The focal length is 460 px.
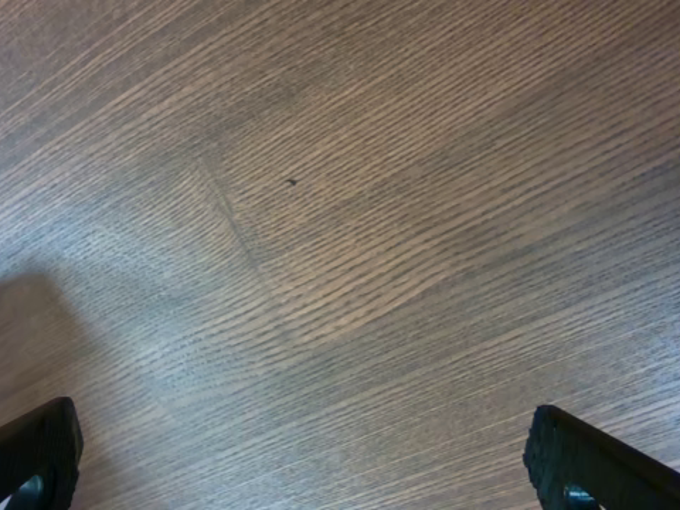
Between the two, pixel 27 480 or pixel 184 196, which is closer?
pixel 27 480

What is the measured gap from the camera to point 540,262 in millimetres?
194

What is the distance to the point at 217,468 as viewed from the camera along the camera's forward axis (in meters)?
0.218

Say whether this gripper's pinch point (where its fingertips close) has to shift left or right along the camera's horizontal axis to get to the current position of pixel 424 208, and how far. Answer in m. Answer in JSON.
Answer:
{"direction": "right", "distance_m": 0.041}

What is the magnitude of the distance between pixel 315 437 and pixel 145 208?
13.2 cm

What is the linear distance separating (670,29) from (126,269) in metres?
0.247

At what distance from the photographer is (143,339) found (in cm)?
21.5

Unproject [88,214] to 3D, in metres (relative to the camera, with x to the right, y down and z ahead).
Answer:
(-0.120, -0.019, 0.211)

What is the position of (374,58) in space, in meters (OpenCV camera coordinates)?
(0.014, -0.082, 0.192)

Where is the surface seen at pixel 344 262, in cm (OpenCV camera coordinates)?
(0.2, 0.3, 20.2)

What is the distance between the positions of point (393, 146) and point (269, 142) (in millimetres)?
53

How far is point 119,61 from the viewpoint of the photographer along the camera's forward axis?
0.202 meters

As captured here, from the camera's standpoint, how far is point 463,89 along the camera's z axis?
0.190m

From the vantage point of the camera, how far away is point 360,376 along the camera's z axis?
8.11 inches

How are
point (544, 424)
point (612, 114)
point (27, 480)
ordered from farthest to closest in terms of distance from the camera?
1. point (612, 114)
2. point (544, 424)
3. point (27, 480)

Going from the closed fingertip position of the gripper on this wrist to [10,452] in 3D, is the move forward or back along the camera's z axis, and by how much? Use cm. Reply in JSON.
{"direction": "back", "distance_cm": 2.8}

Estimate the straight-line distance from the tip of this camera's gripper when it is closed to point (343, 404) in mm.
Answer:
118

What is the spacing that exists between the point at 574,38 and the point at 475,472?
184mm

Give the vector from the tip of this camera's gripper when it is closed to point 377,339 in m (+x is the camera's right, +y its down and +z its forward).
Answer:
(0.022, 0.003, 0.109)

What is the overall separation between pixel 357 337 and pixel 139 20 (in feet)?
0.566

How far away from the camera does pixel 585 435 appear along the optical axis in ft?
0.269

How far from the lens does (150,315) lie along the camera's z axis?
213 millimetres

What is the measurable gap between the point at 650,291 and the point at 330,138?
144mm

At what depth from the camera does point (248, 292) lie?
8.16 inches

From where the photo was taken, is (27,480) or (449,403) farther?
(449,403)

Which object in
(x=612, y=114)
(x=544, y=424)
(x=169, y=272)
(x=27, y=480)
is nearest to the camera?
(x=27, y=480)

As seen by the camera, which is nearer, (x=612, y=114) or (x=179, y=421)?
(x=612, y=114)
